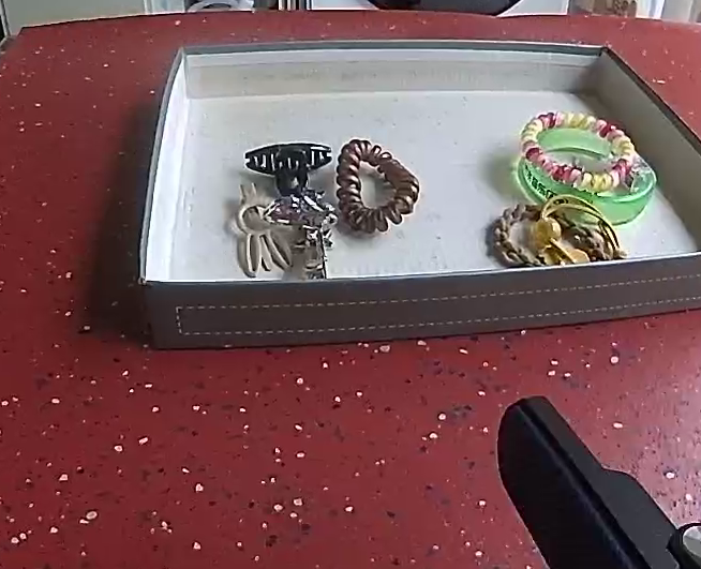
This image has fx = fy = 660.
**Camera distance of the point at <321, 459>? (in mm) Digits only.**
225

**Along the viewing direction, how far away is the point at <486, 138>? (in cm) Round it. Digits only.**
38

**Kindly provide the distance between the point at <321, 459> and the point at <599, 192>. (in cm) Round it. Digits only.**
19

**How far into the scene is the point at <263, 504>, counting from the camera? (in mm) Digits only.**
210

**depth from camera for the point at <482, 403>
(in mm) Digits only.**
247

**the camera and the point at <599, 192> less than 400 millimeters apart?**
yes

